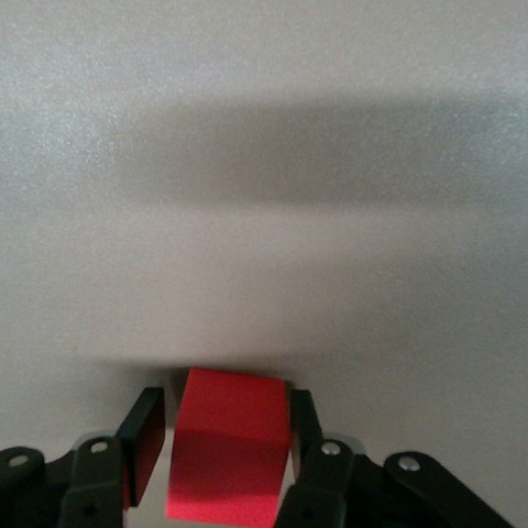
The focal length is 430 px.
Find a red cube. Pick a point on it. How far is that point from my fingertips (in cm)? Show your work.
Where the fingertips would meet: pixel (226, 429), depth ≈ 16.4 cm
Red cube: pixel (231, 447), depth ≈ 13.2 cm
Forward = object depth - fingertip depth = 13.2 - 16.4 = -3.2 cm
Right of the fingertips ≈ 0.4 cm
Down from the fingertips ≈ -0.7 cm
Straight-line distance = sqrt(forward^2 + right^2 + down^2) = sqrt((-3.2)^2 + 0.4^2 + (-0.7)^2) = 3.3 cm
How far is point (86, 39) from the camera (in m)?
0.124
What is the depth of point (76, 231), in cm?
14.0
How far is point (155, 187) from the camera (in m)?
0.136
